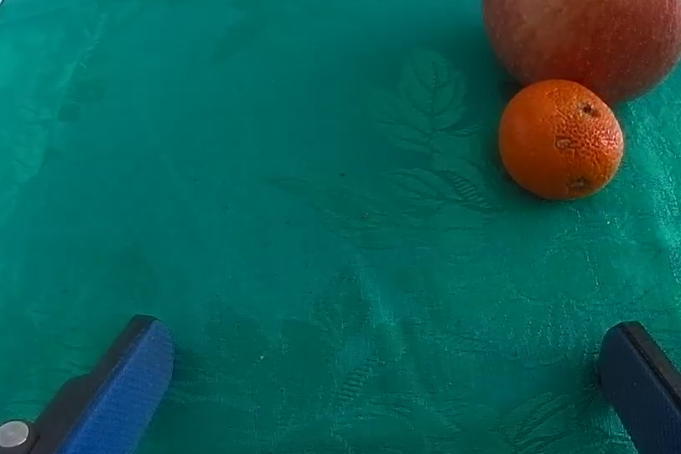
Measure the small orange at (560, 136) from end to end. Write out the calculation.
Physical size ≈ 3.1 cm
Endpoints: (560, 80), (560, 200)
Size in the image = 200 - 80 = 120 px
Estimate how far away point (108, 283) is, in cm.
12.2
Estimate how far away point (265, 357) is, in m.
0.112
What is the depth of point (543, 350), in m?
0.113
